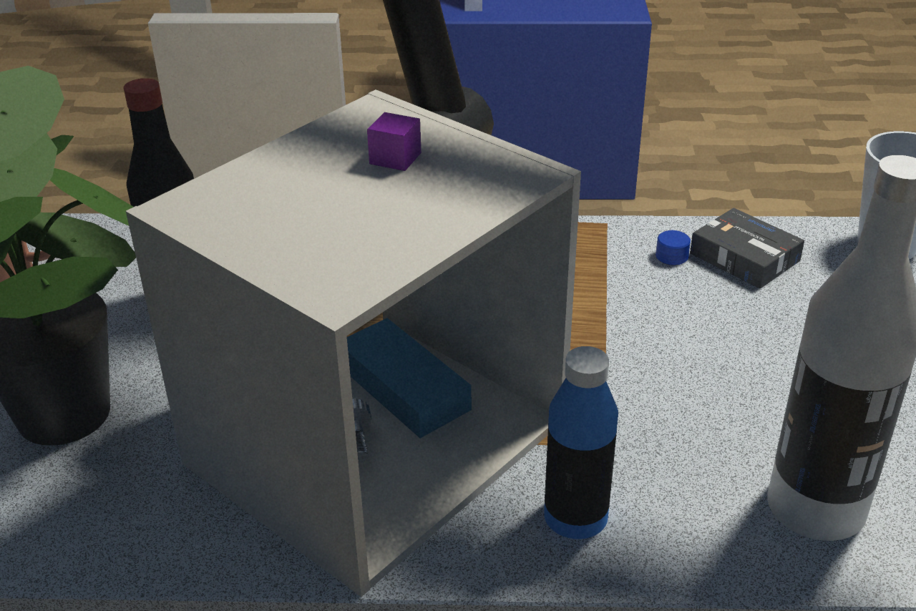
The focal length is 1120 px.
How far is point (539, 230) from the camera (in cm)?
85.1
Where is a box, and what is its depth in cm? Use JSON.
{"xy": [746, 247], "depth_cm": 111.2}
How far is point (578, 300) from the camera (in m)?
1.089
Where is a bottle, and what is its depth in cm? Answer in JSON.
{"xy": [851, 372], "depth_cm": 74.7}
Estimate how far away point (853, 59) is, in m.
3.348
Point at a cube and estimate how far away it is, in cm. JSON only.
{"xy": [394, 141], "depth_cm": 79.8}
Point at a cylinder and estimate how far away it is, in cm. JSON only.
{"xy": [673, 247], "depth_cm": 112.3}
